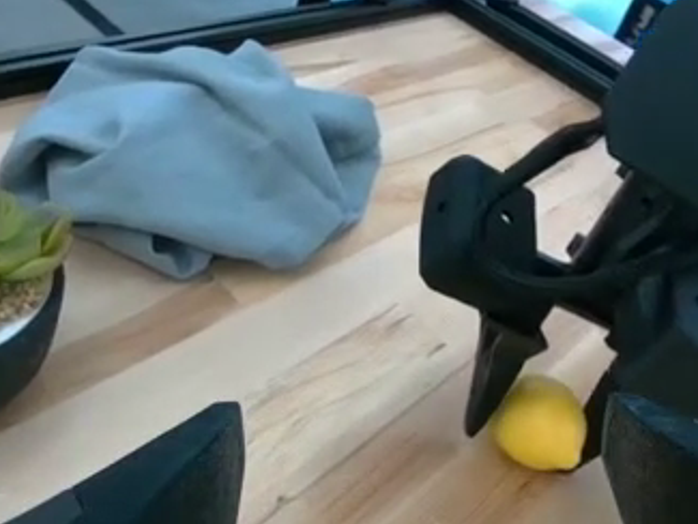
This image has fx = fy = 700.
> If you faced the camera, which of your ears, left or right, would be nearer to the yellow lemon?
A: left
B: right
A
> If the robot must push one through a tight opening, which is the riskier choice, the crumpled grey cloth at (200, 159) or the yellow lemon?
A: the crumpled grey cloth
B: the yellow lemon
A
